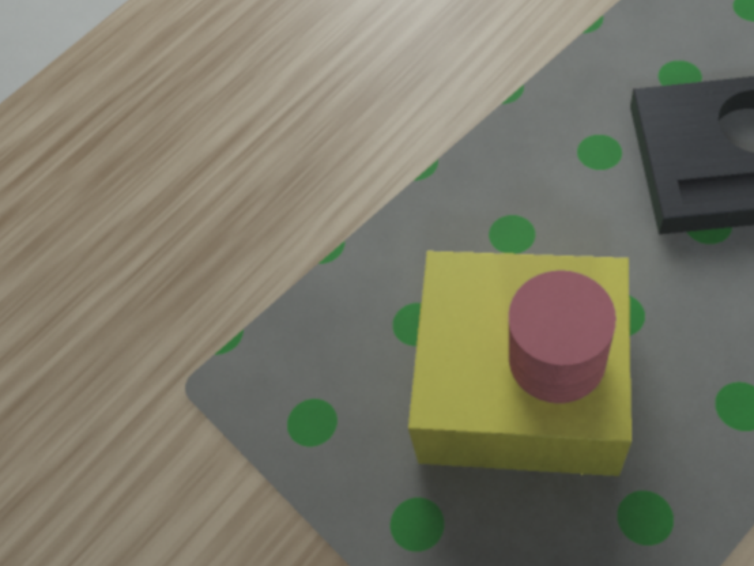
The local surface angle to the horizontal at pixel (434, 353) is 0°.
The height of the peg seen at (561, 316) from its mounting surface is 1.3 in.
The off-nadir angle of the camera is 31°.
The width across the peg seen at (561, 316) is 1.4 in.
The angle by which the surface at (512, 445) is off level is 90°.
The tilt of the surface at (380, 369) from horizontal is 0°.
